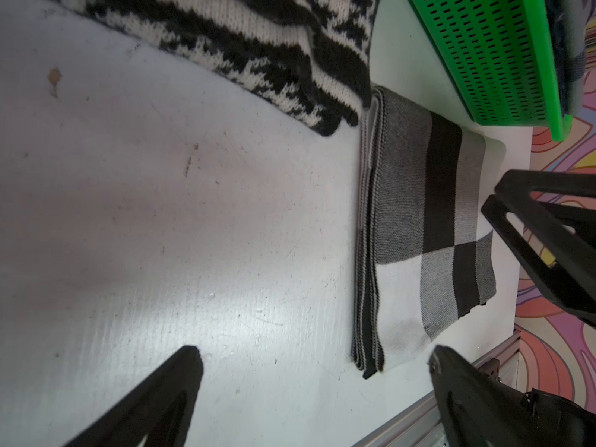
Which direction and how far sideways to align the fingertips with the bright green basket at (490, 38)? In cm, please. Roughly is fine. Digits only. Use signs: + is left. -17
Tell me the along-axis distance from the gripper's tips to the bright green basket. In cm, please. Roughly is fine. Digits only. 22
